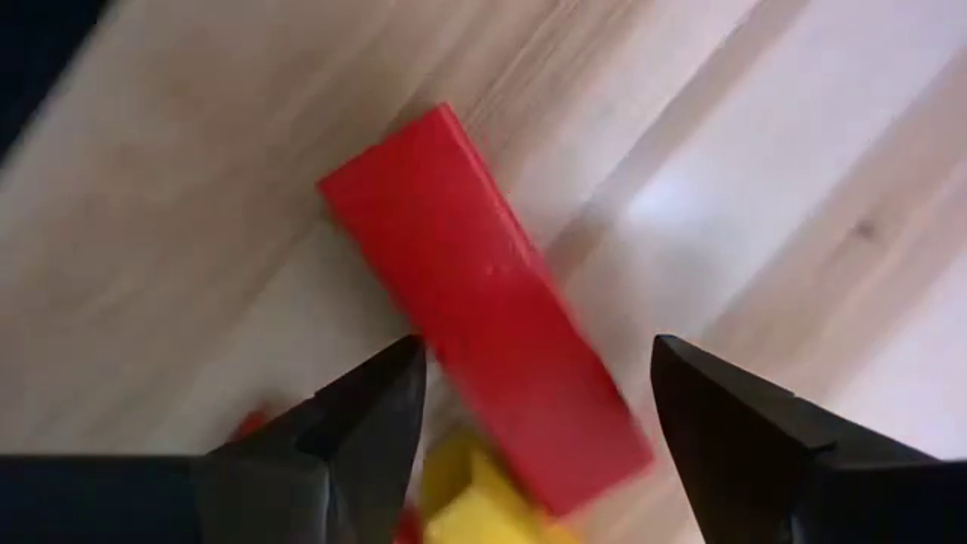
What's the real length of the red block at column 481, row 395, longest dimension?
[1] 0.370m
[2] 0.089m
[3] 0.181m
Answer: 2
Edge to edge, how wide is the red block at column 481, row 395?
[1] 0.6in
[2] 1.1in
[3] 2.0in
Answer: 2
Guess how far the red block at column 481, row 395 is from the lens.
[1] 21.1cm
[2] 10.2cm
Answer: 2
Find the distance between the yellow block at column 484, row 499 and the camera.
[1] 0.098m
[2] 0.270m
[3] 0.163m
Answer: 1
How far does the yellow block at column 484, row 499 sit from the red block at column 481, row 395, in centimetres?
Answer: 2.0cm
